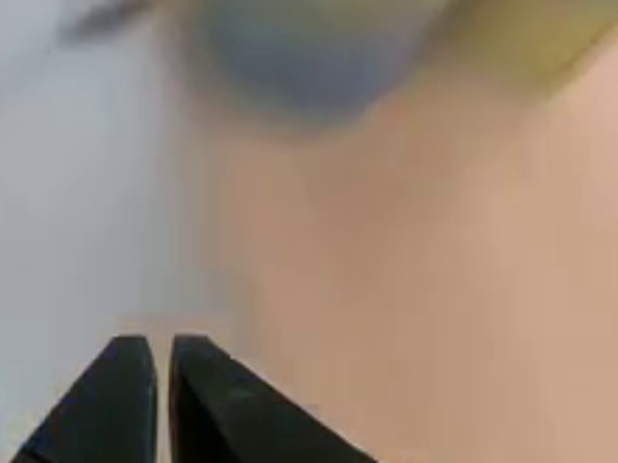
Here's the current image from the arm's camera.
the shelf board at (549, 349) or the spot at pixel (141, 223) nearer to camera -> The shelf board at (549, 349)
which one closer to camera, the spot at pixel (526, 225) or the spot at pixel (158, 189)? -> The spot at pixel (526, 225)
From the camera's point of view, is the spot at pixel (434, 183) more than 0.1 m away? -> Yes
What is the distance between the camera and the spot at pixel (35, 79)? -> Approximately 0.40 m
